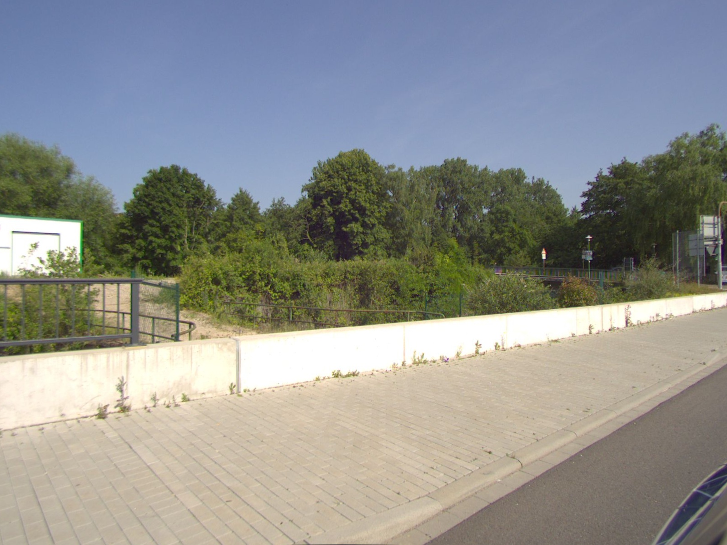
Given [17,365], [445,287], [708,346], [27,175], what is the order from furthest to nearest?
[27,175], [445,287], [17,365], [708,346]

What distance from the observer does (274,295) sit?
20938mm

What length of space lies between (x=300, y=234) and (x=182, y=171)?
18.1 m

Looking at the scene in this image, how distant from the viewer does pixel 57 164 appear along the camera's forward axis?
49161 millimetres

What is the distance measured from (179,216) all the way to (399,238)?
2859 centimetres

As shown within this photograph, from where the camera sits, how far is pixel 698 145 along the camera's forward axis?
152 feet

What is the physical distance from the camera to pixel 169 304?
64.3 feet

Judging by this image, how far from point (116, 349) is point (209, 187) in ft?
160

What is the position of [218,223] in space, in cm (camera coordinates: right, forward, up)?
(-1842, 5626, 598)

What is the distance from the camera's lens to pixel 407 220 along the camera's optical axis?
62.0 meters

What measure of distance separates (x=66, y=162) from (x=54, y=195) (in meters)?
3.84

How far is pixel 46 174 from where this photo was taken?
1796 inches

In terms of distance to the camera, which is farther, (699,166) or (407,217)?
(407,217)

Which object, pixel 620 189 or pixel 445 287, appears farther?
pixel 620 189

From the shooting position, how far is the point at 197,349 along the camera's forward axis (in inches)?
425

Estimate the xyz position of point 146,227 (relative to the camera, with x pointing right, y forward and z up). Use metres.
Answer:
(-23.82, 48.60, 4.74)

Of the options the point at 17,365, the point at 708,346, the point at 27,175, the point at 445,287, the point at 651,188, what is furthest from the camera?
the point at 651,188

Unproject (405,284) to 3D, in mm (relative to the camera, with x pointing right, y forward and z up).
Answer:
(2587, 27925, -726)

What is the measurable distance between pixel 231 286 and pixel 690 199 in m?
48.2

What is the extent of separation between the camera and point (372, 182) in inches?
2374

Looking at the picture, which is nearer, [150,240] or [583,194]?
[150,240]

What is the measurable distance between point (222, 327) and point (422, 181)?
5430cm

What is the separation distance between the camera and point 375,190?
200ft
